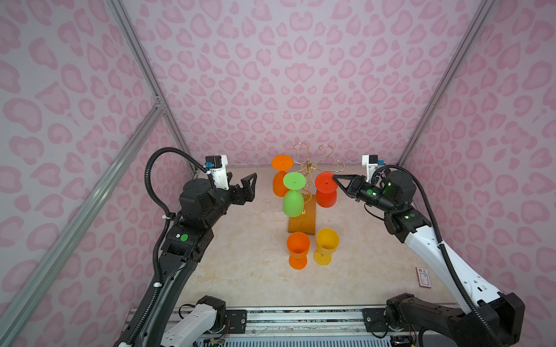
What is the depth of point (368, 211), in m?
0.635
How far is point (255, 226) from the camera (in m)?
0.991
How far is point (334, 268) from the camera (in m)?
0.869
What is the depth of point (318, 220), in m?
1.008
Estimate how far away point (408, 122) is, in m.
1.062
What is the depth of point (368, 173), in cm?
64.2
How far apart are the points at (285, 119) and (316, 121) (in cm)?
15.3
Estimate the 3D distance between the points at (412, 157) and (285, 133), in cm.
70.0
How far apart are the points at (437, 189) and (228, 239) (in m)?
0.971
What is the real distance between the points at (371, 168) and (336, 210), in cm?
42.7
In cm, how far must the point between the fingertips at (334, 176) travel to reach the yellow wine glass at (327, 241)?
27.8
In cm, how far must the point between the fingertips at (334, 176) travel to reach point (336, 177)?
1.1
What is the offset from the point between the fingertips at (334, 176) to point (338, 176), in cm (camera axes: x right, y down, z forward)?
1.2, 0.0, -1.1
